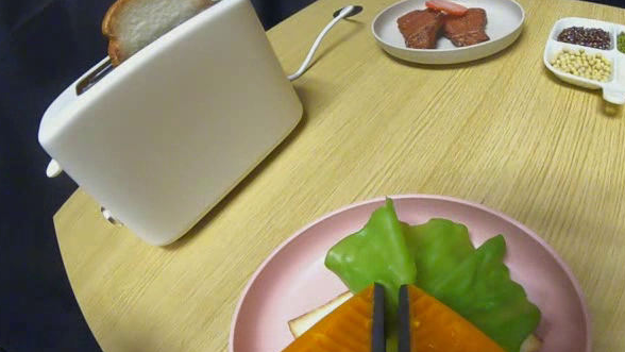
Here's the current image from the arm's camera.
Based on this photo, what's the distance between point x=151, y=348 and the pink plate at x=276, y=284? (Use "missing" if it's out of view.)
0.165 m

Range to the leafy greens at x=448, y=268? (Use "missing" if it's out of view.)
0.153 m

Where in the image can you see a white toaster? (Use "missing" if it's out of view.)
x=182, y=124

